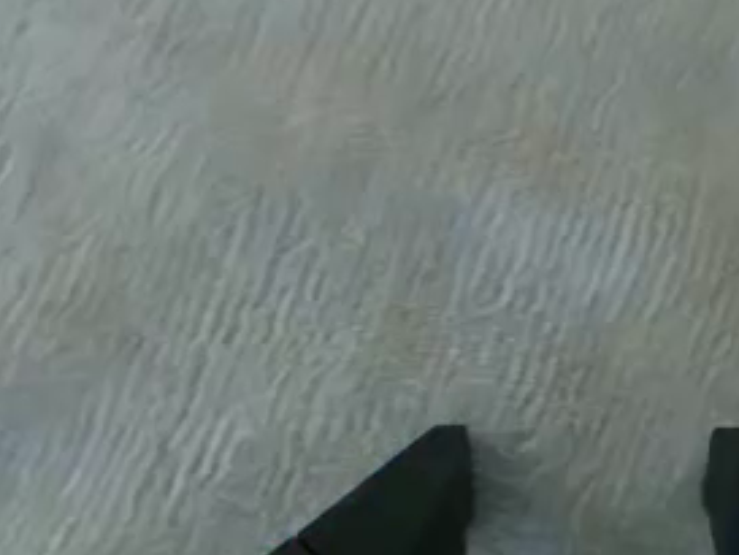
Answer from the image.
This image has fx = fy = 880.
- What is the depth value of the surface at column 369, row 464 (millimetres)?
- 110 millimetres or so.
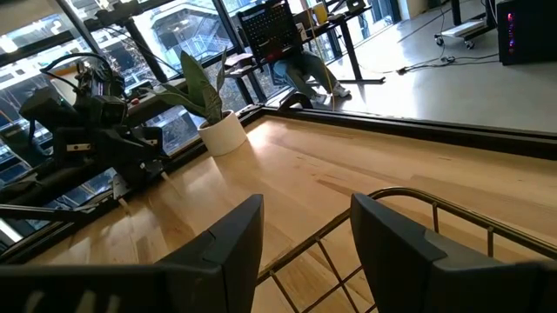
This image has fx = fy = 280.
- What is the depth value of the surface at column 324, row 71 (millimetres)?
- 3033 millimetres or so.
